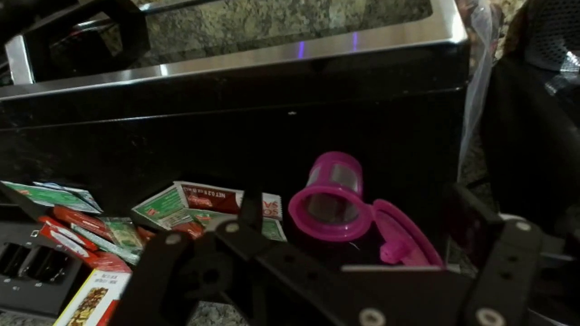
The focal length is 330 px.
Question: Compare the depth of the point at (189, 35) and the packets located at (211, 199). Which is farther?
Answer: The point at (189, 35)

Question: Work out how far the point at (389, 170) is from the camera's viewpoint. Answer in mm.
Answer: 238 millimeters

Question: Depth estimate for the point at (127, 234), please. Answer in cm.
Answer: 39.1 centimeters

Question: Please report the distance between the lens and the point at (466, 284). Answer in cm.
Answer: 8.9 centimeters

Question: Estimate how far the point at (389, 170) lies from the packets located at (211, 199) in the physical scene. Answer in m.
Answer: 0.164 meters

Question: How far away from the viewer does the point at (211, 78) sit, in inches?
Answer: 8.7 inches

